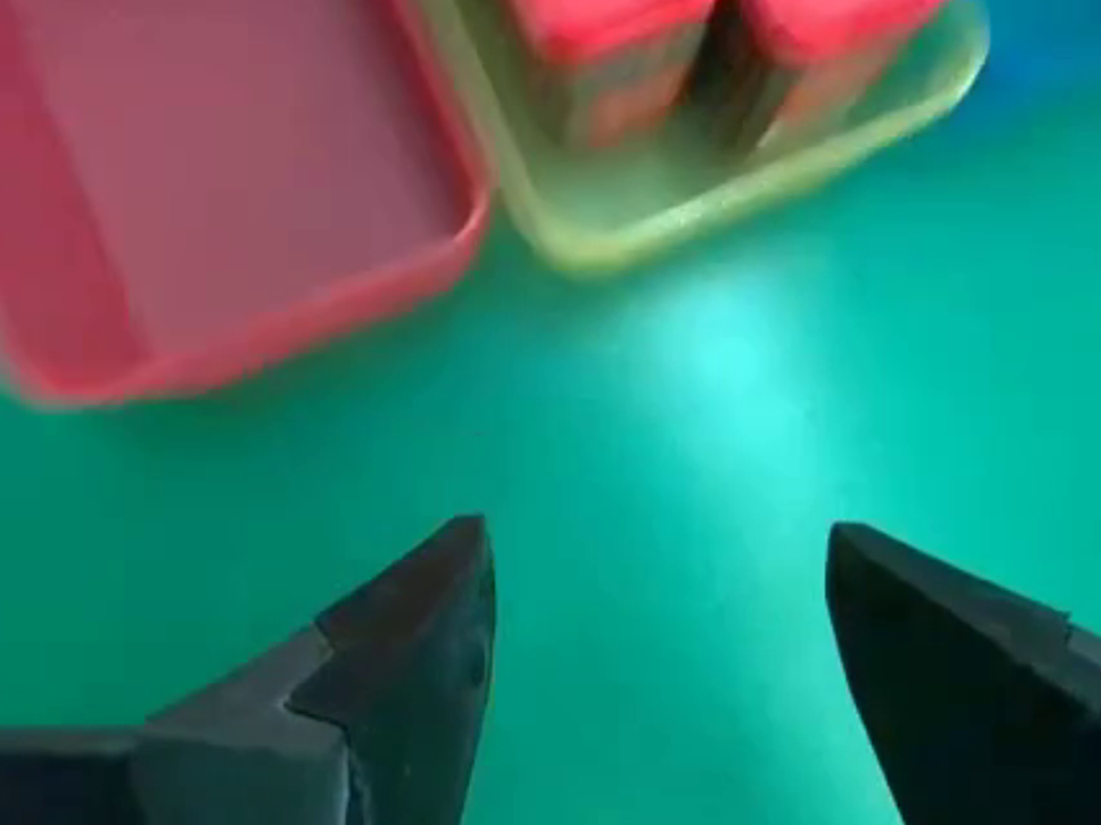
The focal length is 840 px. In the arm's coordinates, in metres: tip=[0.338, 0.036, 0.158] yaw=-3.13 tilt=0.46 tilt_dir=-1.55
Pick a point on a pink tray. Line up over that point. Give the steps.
Pink tray: at (243, 135)
Going straight down, the gripper lands at: (621, 519)
Offset right in the image: about -0.125 m
Offset up in the image: about 0.124 m
Image right, in the arm's axes = (cos(yaw), sin(yaw)) = (cos(-3.13), sin(-3.13)) = (-1.000, -0.012)
Image up, in the arm's axes = (-sin(yaw), cos(yaw)) = (0.012, -1.000)
Move = offset right * image right + offset up * image up = -0.125 * (-1.000, -0.012) + 0.124 * (0.012, -1.000) = (0.126, -0.122) m
New position = tip + move = (0.338, 0.036) + (0.126, -0.122) = (0.464, -0.086) m
Distance to move = sqrt(0.126^2 + (-0.122)^2) = 0.175 m
Lined up already (within 0.02 m)? 0.175 >= 0.02, so no
